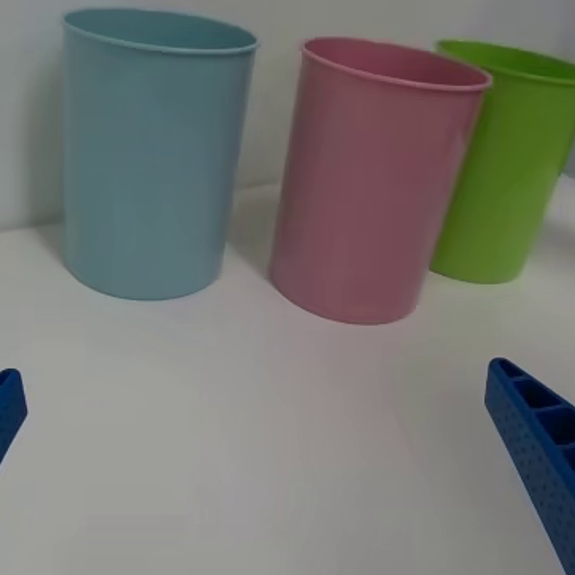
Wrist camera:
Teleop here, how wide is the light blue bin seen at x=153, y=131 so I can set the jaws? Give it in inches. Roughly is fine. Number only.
5
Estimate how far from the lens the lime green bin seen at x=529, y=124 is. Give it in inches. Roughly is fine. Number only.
22
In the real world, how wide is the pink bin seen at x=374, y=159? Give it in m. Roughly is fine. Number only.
0.14
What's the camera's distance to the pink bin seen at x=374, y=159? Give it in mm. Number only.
471
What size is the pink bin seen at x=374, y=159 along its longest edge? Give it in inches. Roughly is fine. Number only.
10
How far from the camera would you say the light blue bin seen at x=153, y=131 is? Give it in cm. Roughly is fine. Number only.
44
